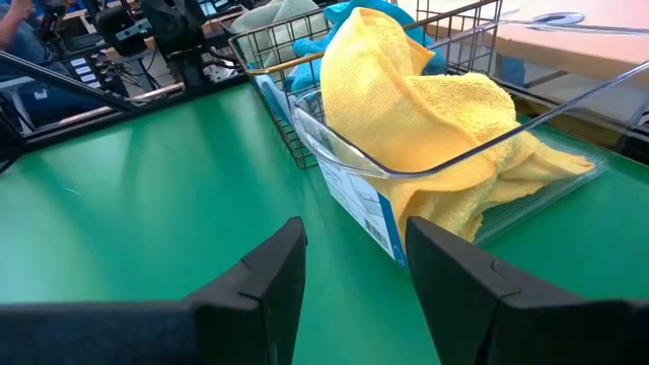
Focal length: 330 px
Compared with the point at (557,299), the point at (195,169) is farther from the lens by 37.6 centimeters.
Seen from the camera, the point at (352,264) lies at a depth of 25.8 centimeters.
Of the point at (66,169) and the point at (317,124), nearest the camera position is the point at (317,124).
From the lens, the point at (74,206) is about 42.3 centimeters away.
The camera sees the point at (441,131) at a depth of 21.4 centimeters.
The point at (74,206) and the point at (66,169) sit about 14.6 centimeters from each other.
The distance from the point at (557,299) to the point at (195,169) is 43.3 centimeters.
